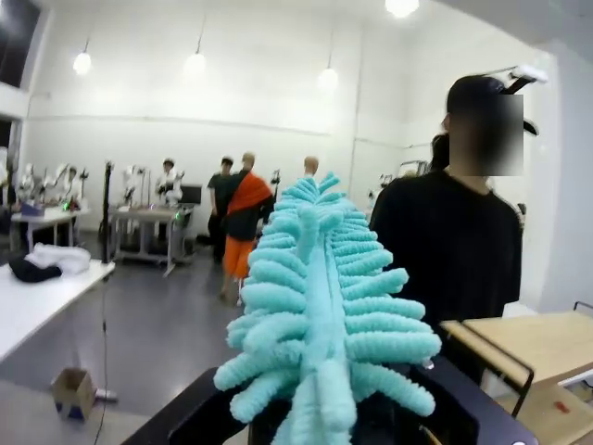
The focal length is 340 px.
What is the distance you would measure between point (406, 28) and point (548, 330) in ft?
21.464

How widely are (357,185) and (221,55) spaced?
3271 millimetres

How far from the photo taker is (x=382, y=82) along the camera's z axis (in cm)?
558.4

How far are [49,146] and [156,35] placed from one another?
2.763 metres

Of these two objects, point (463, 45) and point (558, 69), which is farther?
point (463, 45)

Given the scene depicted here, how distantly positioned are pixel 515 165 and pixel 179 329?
282.8 cm

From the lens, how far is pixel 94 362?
197.5 centimetres

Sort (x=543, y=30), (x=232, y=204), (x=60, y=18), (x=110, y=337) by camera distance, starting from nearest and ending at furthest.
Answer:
(x=543, y=30) < (x=110, y=337) < (x=232, y=204) < (x=60, y=18)

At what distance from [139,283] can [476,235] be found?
379.9 cm

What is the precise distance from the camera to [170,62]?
194.26 inches

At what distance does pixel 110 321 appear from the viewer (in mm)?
2633

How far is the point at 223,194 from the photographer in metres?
3.387

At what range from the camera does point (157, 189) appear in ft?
13.741

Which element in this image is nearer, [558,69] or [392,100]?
[558,69]

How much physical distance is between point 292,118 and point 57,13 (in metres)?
5.188

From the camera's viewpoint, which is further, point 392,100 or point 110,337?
point 392,100

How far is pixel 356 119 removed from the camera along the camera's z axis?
5.650 metres

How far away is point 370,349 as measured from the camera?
8.5 cm

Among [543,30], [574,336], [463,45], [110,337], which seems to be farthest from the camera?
[463,45]

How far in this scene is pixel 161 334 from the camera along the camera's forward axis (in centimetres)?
261.6

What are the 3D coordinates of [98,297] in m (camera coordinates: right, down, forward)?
(-2.088, 0.731, 3.061)

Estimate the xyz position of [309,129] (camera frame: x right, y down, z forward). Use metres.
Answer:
(0.204, -1.671, 5.551)

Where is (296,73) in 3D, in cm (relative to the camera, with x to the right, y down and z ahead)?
(-0.1, -262.0, 531.9)
